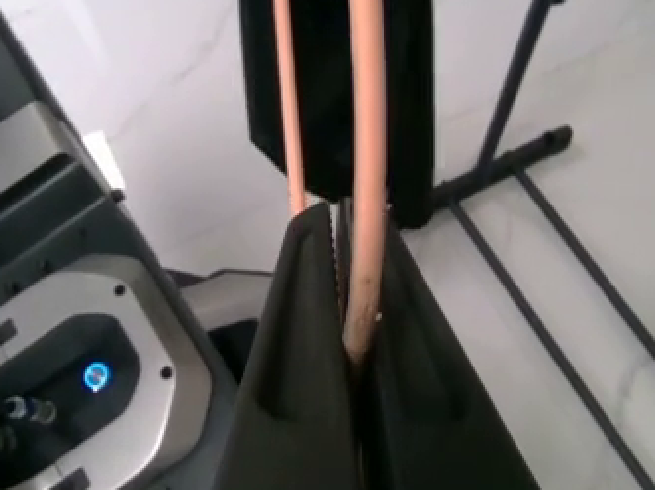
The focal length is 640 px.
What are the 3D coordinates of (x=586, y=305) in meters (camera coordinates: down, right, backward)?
(0.104, 0.441, -1.126)

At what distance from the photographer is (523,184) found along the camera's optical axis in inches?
47.54

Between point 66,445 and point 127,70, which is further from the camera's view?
point 127,70

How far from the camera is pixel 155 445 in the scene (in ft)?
1.17

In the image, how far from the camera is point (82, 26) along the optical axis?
4.545 feet

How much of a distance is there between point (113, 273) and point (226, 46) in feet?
3.36

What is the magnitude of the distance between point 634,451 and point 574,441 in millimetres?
88

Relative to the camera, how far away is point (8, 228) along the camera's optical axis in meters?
0.42

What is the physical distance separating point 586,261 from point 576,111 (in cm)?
31.2

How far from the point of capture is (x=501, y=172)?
1.21 m

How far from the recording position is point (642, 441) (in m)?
1.03

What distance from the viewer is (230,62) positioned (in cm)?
130.8

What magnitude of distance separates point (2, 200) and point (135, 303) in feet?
0.41

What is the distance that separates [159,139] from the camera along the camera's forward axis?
4.123 feet

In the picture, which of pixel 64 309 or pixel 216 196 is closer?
pixel 64 309

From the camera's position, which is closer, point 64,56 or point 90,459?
point 90,459

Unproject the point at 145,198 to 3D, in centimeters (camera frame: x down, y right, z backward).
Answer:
(-8.9, -35.2, -120.9)

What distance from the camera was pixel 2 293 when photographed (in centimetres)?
41.6

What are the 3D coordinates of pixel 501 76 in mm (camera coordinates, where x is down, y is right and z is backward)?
(-338, 345, -1300)

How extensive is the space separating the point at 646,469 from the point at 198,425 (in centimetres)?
88.8

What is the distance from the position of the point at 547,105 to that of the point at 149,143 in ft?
2.58
